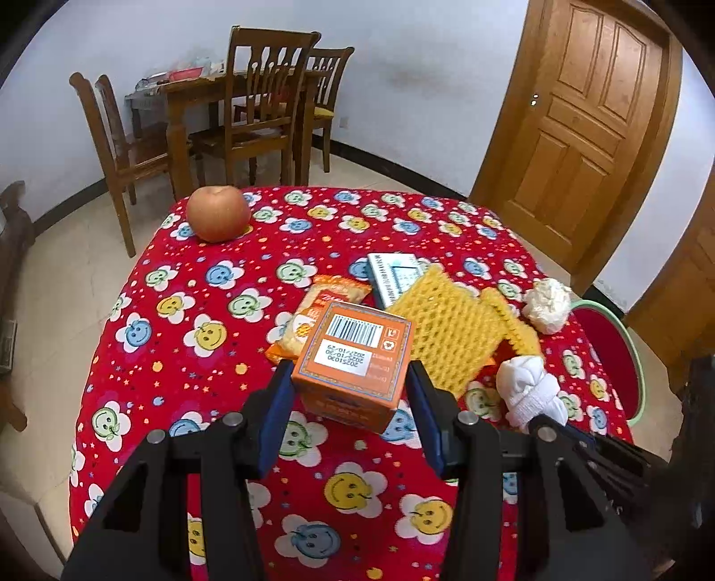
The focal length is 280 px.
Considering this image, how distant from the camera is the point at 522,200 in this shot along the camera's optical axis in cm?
151.6

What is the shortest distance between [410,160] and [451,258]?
1.67 m

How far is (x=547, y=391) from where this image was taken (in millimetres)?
147

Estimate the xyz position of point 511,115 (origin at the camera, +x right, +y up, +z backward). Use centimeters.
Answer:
(87.8, 100.8, -109.9)

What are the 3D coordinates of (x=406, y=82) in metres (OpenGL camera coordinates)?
(0.341, 1.395, -1.382)

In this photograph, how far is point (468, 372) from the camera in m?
0.18

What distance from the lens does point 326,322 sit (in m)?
0.12

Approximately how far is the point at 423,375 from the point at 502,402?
148mm

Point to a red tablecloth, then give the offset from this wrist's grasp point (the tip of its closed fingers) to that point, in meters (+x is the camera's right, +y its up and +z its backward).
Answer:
(188, 358), offset (-0.130, -0.014, -0.054)

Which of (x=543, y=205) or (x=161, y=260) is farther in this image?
(x=543, y=205)

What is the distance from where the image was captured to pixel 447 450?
6.3 cm

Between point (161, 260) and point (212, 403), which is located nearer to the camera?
point (212, 403)

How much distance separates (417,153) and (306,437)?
1885 millimetres

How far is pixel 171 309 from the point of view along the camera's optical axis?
21.0 cm

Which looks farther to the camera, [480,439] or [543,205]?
[543,205]

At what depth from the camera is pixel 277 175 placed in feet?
5.43

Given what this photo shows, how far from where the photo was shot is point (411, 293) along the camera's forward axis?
7.93 inches

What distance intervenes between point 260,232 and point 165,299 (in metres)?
0.14
